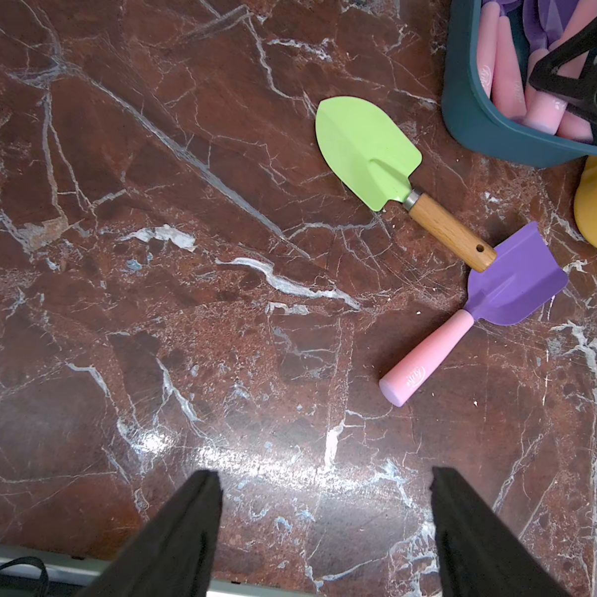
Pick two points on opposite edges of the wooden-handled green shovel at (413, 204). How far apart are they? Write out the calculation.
Real size ≈ 17.9 cm
Edge pixels: (323, 101), (465, 262)
Apparent size = sqrt((465 - 323)^2 + (262 - 101)^2) = 215 px
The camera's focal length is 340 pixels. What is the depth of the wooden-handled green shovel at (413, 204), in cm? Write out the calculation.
Depth = focal length * real size / apparent size = 340 * 17.9 / 215 = 28.3 cm
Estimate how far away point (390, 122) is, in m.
0.298
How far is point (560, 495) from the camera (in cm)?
33.0
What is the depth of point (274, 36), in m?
0.285
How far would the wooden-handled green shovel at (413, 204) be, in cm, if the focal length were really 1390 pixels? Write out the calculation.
Depth = focal length * real size / apparent size = 1390 * 17.9 / 215 = 115.7 cm
